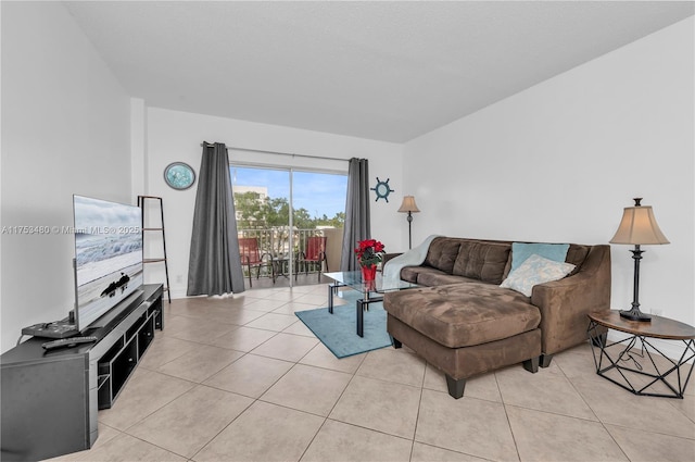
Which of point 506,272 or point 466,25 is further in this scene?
point 506,272

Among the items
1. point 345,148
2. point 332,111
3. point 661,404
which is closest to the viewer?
point 661,404

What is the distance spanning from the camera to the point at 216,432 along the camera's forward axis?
1.43 metres

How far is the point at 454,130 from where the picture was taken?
4.30m

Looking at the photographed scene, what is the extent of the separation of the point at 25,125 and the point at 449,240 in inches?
162

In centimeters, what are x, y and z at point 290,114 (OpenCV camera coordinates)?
(-79, -161, 399)

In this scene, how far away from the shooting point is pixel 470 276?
3.34 metres

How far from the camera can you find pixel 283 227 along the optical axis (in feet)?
15.6

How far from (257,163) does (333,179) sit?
1352 mm

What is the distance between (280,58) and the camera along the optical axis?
104 inches

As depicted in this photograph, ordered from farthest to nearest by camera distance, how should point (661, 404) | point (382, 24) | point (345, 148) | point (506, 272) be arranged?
point (345, 148)
point (506, 272)
point (382, 24)
point (661, 404)

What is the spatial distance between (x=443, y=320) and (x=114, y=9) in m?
3.12

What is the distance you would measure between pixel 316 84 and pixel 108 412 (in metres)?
3.18

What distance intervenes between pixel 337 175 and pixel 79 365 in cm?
425

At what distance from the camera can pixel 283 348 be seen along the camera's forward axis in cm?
238

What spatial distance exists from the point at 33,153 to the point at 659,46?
176 inches

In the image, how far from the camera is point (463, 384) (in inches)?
67.2

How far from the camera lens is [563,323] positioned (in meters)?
2.04

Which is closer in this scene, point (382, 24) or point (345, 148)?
point (382, 24)

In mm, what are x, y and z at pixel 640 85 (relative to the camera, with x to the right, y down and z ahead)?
(2416, -1201, 2371)

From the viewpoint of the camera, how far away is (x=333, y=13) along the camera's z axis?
6.79 ft

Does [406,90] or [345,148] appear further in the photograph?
[345,148]

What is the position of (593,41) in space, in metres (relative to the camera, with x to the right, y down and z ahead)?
(2.06, -1.58, 2.40)
